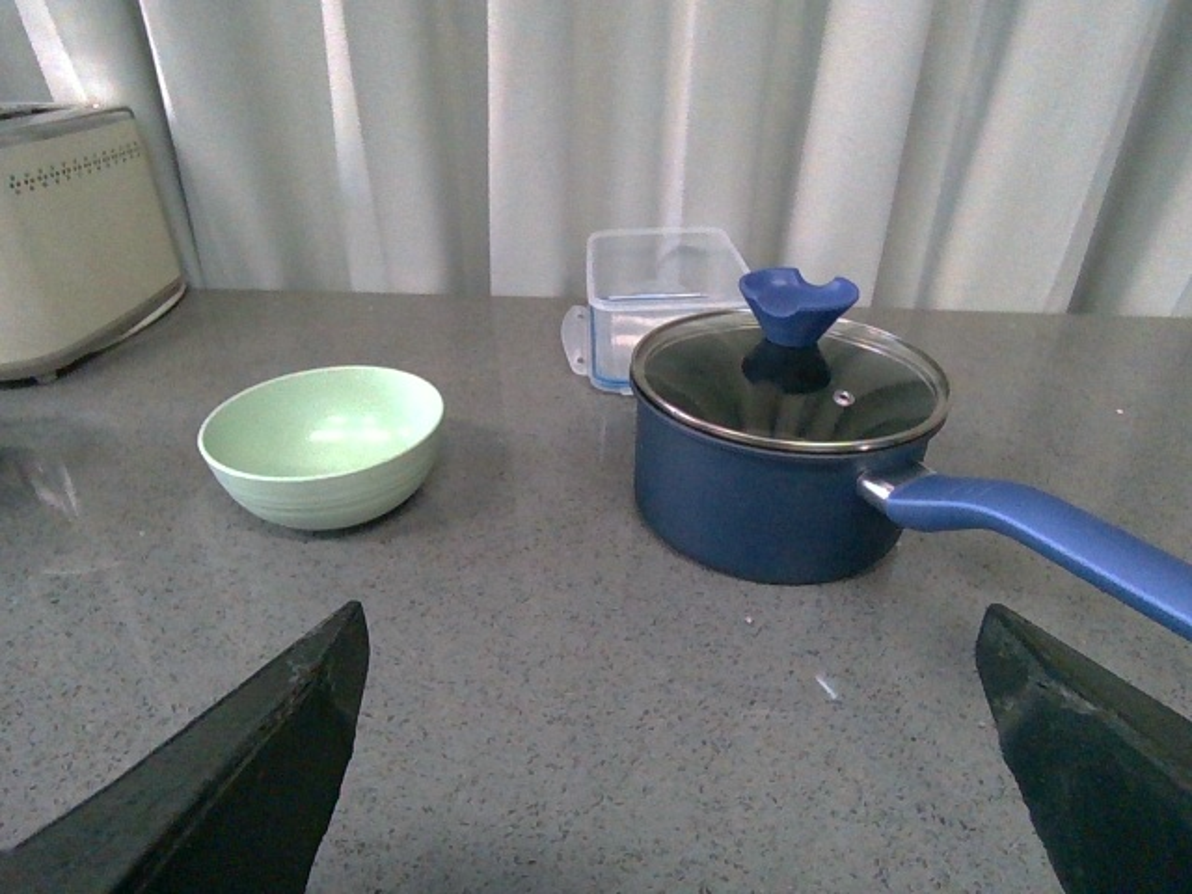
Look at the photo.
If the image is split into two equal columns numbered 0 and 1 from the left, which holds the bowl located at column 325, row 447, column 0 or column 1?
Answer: column 0
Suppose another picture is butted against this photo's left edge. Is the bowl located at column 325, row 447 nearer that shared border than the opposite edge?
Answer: yes
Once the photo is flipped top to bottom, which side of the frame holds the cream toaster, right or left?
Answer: left
